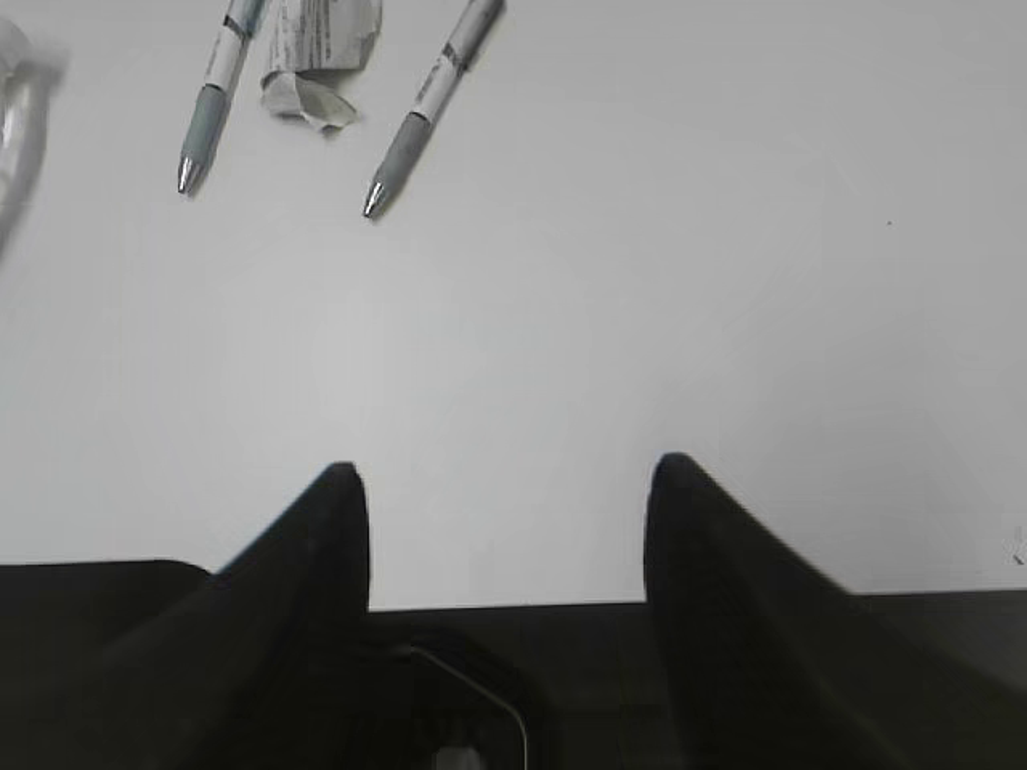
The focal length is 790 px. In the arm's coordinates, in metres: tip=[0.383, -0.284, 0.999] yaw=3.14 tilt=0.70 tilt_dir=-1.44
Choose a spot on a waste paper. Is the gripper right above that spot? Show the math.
Waste paper: pixel (316, 48)
Where the gripper would land: (557, 549)
Gap right in the picture ≈ -0.104 m
Gap up in the picture ≈ 0.228 m
Picture right, in the arm's axes = (cos(yaw), sin(yaw)) = (cos(3.14), sin(3.14)) = (-1.000, 0.002)
Picture up, in the arm's axes = (-sin(yaw), cos(yaw)) = (-0.002, -1.000)
Move = gap right * picture right + gap up * picture up = -0.104 * (-1.000, 0.002) + 0.228 * (-0.002, -1.000) = (0.104, -0.228) m
New position = tip + move = (0.383, -0.284) + (0.104, -0.228) = (0.487, -0.512) m
Length of the move = sqrt(0.104^2 + (-0.228)^2) = 0.251 m
Lined up (within 0.02 m)? 0.251 >= 0.02, so no
